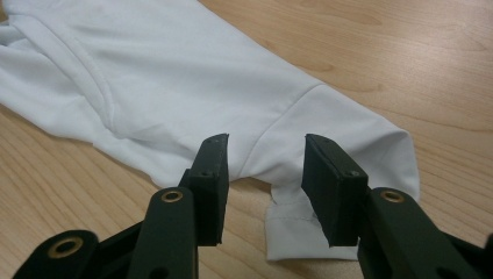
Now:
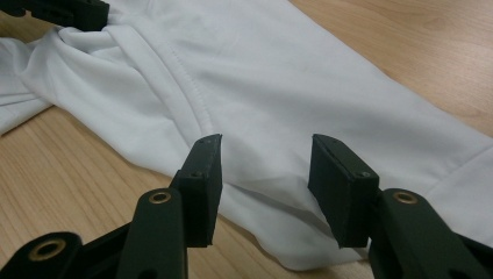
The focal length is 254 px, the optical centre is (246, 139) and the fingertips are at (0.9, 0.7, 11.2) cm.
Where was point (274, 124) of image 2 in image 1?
[168, 93]
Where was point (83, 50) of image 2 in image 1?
[1, 44]
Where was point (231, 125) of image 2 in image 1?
[128, 92]
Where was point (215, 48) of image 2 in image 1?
[111, 30]
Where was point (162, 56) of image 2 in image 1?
[66, 42]
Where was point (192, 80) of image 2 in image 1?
[93, 59]
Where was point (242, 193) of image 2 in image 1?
[137, 144]
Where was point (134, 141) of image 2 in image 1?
[51, 116]
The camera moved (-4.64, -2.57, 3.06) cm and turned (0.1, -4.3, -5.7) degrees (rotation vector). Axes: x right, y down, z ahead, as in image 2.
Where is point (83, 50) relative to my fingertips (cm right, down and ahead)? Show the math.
Same point in image 1: (1, 44)
Lens distortion: small
With the camera's turn undone = (1, 44) rotated by (-0.1, 4.3, 5.7) degrees = (45, 29)
Parallax in x = 45 − 83 = -38 px
Pixels from centre = 45 − 246 = -201 px
Depth = (focal length × move right − pixels from centre × move ahead) / parallax = (254 × (-4.64) − (-201) × 3.06) / (-38) = (-1178.56 − (-615.06)) / (-38) = -563.5 / (-38) = 14.8 cm
Right of the camera ≈ -9.6 cm
Down from the camera ≈ -5.3 cm
From the fingertips = (right, down, depth) − fingertips = (-9.6, -5.3, 14.8) − (0.9, 0.7, 11.2) = (-10.5, -6.0, 3.6) cm
Would the fingertips close on that exact spot? no
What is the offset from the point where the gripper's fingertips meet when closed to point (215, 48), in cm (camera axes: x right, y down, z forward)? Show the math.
Same point in image 1: (111, 30)
Lens distortion: small
With the camera's turn undone = (111, 30) rotated by (-0.1, 4.3, 5.7) degrees = (145, 23)
Parallax in x = 145 − 215 = -70 px
Pixels from centre = 145 − 246 = -101 px
Depth = (focal length × move right − pixels from centre × move ahead) / parallax = (254 × (-4.64) − (-101) × 3.06) / (-70) = (-1178.56 − (-309.06)) / (-70) = -869.5 / (-70) = 12.4 cm
Right of the camera = (x − centre x) × depth / focal length = (215 − 246) × 12.4 / 254 = -1.5 cm
Down from the camera = (y − centre y) × depth / focal length = (48 − 139) × 12.4 / 254 = -4.4 cm
From the fingertips = (right, down, depth) − fingertips = (-1.5, -4.4, 12.4) − (0.9, 0.7, 11.2) = (-2.4, -5.1, 1.2) cm
Would the fingertips close on that exact spot? no
